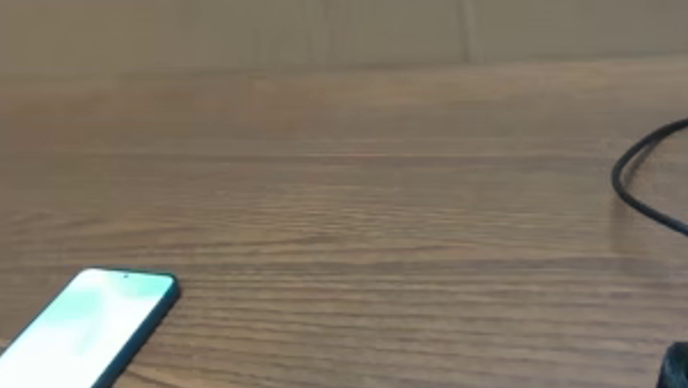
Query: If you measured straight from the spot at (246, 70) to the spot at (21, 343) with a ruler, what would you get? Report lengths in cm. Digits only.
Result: 38
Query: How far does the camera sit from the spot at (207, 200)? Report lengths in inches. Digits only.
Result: 21
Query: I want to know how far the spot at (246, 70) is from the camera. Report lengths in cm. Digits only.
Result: 73
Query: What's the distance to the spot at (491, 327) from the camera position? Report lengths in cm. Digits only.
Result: 37
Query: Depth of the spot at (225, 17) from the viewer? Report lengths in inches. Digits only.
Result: 28
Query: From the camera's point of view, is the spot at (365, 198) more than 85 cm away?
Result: No.
